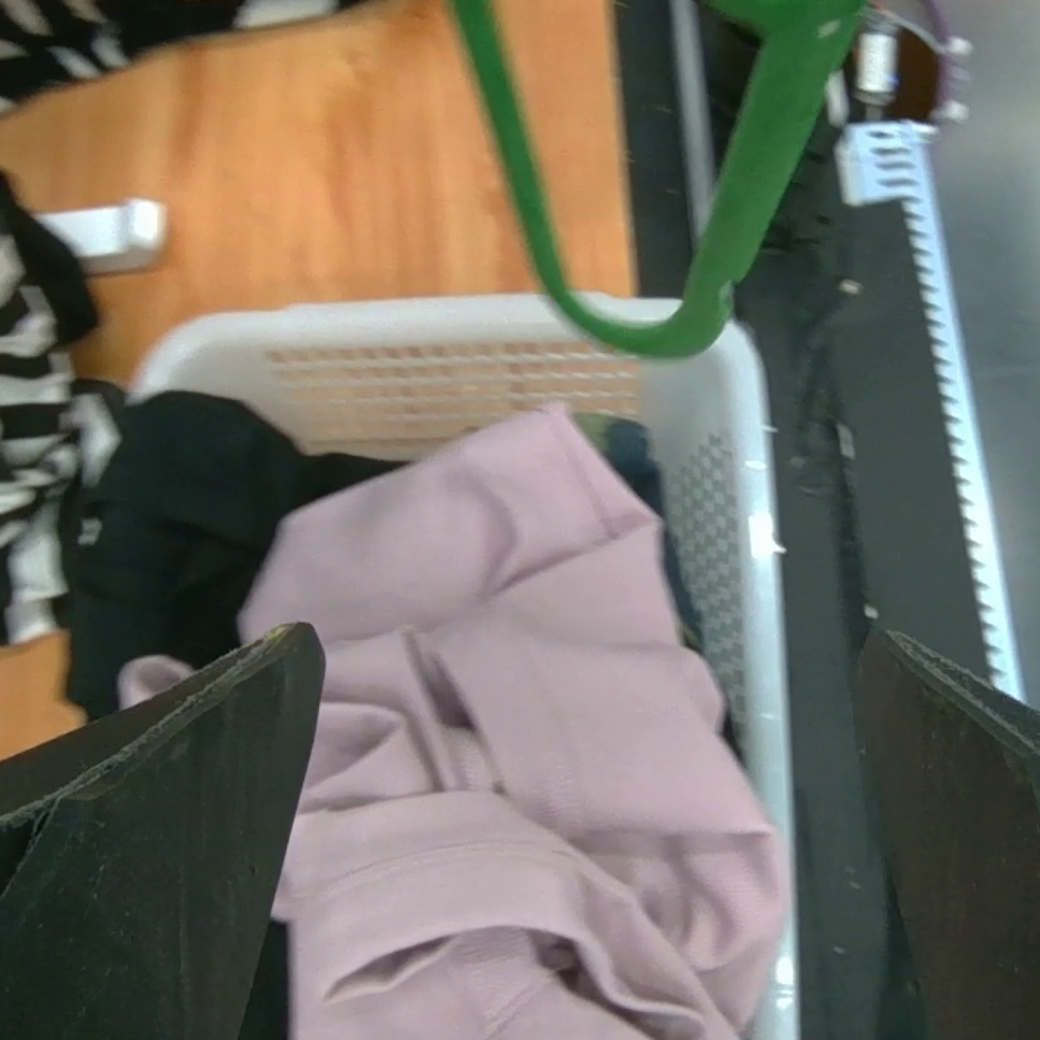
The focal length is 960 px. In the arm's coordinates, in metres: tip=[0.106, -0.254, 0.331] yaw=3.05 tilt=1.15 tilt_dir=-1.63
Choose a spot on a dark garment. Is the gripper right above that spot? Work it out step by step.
Dark garment: at (211, 475)
Where the gripper would land: (631, 738)
Error right in the picture ≈ -0.180 m
Error up in the picture ≈ 0.113 m
Picture right, in the arm's axes = (cos(yaw), sin(yaw)) = (cos(3.05), sin(3.05)) = (-0.996, 0.091)
Picture up, in the arm's axes = (-sin(yaw), cos(yaw)) = (-0.091, -0.996)
Move = error right · picture right + error up · picture up = -0.180 · (-0.996, 0.091) + 0.113 · (-0.091, -0.996) = (0.169, -0.129) m
Target = tip + move = (0.106, -0.254) + (0.169, -0.129) = (0.275, -0.383) m
Distance to move = √(0.169² + (-0.129)²) = 0.213 m
Lined up (within 0.02 m)? 0.213 ≥ 0.02, so no
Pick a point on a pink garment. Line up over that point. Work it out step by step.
Pink garment: at (539, 873)
Where the gripper would land: (631, 738)
Error right in the picture ≈ -0.025 m
Error up in the picture ≈ -0.039 m
Picture right, in the arm's axes = (cos(yaw), sin(yaw)) = (cos(3.05), sin(3.05)) = (-0.996, 0.091)
Picture up, in the arm's axes = (-sin(yaw), cos(yaw)) = (-0.091, -0.996)
Move = error right · picture right + error up · picture up = -0.025 · (-0.996, 0.091) + (-0.039) · (-0.091, -0.996) = (0.028, 0.037) m
Target = tip + move = (0.106, -0.254) + (0.028, 0.037) = (0.134, -0.217) m
Distance to move = √(0.028² + 0.037²) = 0.046 m
Lined up before the move (within 0.02 m)? 0.046 ≥ 0.02, so no
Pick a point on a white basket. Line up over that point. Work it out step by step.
White basket: at (375, 377)
Where the gripper would land: (631, 738)
Error right in the picture ≈ -0.118 m
Error up in the picture ≈ 0.166 m
Picture right, in the arm's axes = (cos(yaw), sin(yaw)) = (cos(3.05), sin(3.05)) = (-0.996, 0.091)
Picture up, in the arm's axes = (-sin(yaw), cos(yaw)) = (-0.091, -0.996)
Move = error right · picture right + error up · picture up = -0.118 · (-0.996, 0.091) + 0.166 · (-0.091, -0.996) = (0.102, -0.176) m
Target = tip + move = (0.106, -0.254) + (0.102, -0.176) = (0.208, -0.430) m
Distance to move = √(0.102² + (-0.176)²) = 0.203 m
Lined up before the move (within 0.02 m)? 0.203 ≥ 0.02, so no
